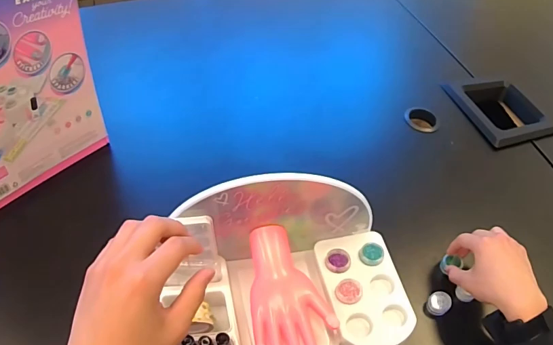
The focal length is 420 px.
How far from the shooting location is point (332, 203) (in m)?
0.536

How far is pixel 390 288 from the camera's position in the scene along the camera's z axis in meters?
0.469

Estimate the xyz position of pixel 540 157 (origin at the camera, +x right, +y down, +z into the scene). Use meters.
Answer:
(0.484, -0.013, 0.666)

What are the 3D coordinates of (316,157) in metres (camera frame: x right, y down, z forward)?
(0.063, -0.024, 0.660)

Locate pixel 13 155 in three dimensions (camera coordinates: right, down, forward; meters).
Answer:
(-0.389, -0.008, 0.527)

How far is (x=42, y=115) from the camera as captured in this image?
532mm

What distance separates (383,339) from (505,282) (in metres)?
0.151

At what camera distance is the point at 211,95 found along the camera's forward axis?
80.7 cm

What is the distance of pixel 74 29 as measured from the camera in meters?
0.504

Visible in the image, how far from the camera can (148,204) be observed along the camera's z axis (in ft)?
2.017

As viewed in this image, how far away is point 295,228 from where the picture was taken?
1.739 feet

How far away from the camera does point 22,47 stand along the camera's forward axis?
1.496 ft

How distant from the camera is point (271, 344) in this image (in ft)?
1.334
